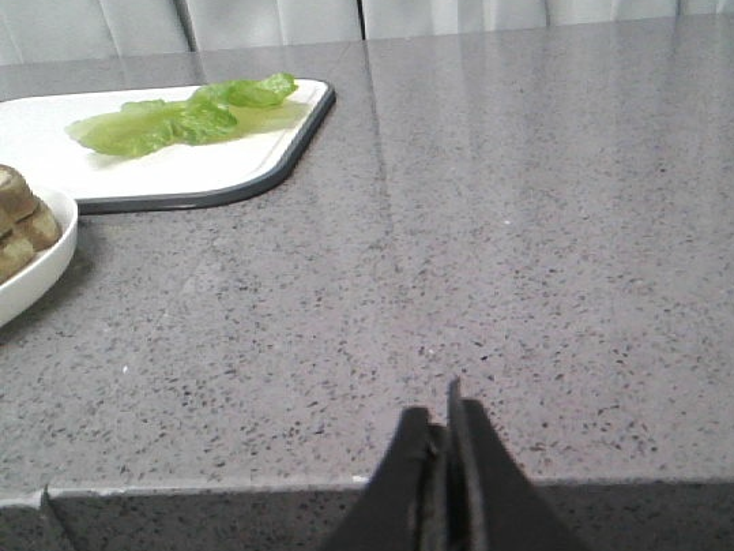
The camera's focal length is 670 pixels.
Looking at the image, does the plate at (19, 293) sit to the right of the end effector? No.
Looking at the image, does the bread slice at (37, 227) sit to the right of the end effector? No.
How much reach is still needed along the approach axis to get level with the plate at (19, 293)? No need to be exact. 6 inches.
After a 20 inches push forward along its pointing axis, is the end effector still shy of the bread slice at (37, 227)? No.
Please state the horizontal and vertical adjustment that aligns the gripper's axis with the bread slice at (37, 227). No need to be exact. 8 inches to the left / 1 inch down.
